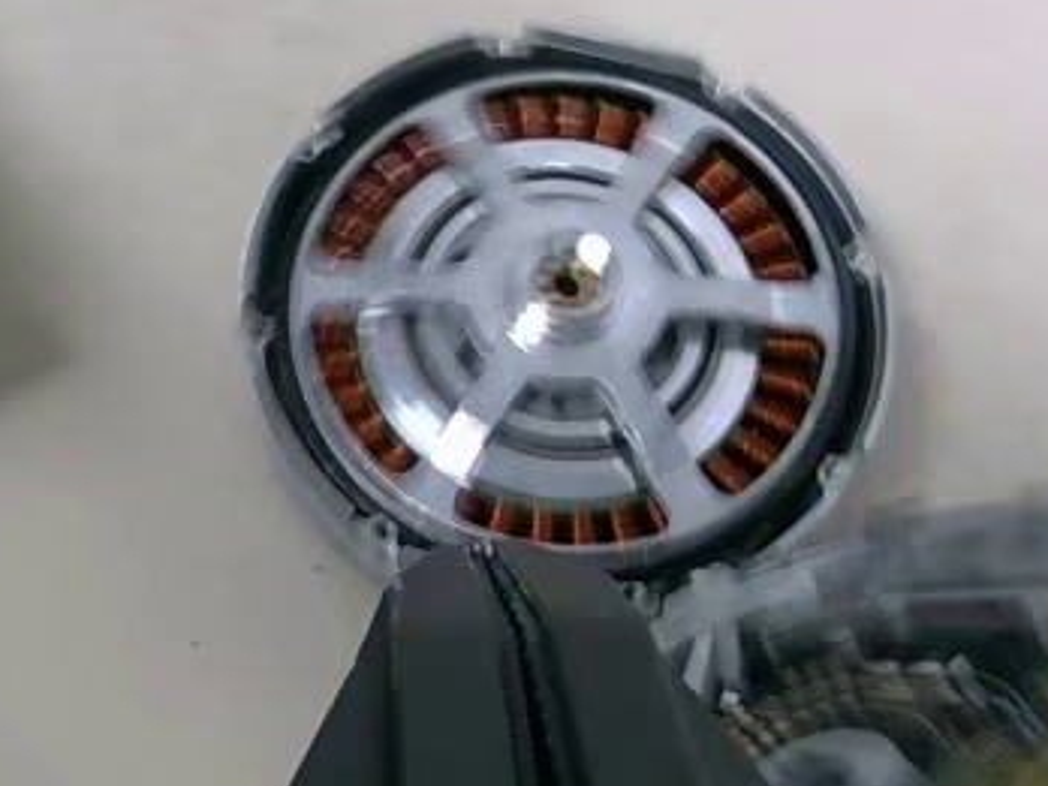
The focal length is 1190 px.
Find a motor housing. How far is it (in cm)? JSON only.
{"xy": [377, 212], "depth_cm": 18.8}
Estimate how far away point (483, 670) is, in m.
0.074
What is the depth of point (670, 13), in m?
0.214
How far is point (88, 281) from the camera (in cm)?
20.3
